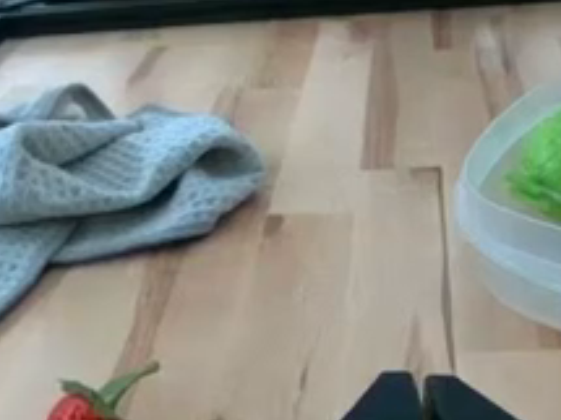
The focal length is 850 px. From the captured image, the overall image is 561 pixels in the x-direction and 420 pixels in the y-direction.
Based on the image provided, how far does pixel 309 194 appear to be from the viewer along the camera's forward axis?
17.25 inches

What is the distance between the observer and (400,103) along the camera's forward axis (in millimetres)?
526

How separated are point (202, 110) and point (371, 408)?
0.47m

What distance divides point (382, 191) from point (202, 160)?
9.4 cm

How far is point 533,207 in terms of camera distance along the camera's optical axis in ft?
1.23

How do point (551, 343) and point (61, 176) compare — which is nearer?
point (551, 343)

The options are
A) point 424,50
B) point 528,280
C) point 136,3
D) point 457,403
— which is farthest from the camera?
point 136,3

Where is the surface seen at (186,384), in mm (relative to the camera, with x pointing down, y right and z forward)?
(66, -35, 318)

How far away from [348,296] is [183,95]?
267mm

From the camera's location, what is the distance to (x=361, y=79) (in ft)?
1.85

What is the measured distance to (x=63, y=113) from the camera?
0.48m

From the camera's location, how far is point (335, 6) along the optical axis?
0.69 meters

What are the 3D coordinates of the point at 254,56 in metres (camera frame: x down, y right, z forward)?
(-0.111, -0.018, 0.628)

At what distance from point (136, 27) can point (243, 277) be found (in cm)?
40.0

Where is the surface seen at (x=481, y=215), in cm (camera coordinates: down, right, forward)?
(0.2, 7.4, 30.7)

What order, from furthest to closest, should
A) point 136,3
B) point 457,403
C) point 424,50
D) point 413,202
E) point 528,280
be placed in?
1. point 136,3
2. point 424,50
3. point 413,202
4. point 528,280
5. point 457,403

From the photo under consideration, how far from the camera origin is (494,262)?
30.6 centimetres

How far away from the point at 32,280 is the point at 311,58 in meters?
0.29

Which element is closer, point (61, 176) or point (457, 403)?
point (457, 403)

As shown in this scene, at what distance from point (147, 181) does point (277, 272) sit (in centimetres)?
8.8

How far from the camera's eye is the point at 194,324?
1.157 feet

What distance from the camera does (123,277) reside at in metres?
0.39

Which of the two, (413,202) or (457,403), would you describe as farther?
(413,202)
